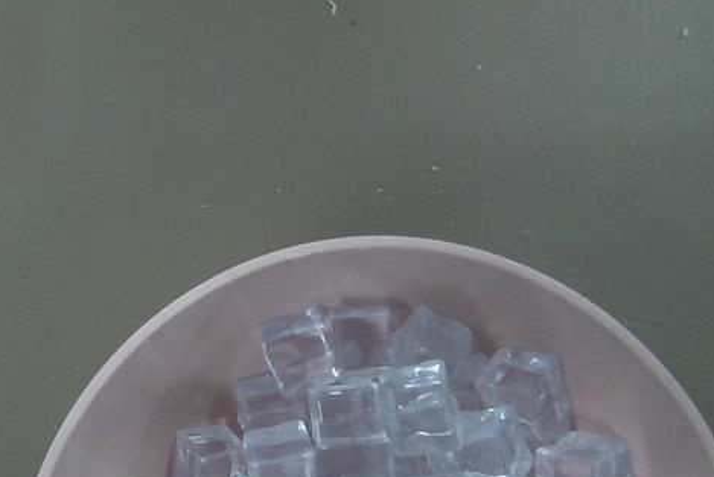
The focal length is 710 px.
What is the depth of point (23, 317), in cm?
29.5
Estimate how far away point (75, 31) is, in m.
0.310
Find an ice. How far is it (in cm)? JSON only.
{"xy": [582, 473], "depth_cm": 22.6}
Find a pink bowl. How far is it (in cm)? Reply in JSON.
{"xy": [169, 377], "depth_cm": 22.7}
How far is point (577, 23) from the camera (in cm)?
31.1
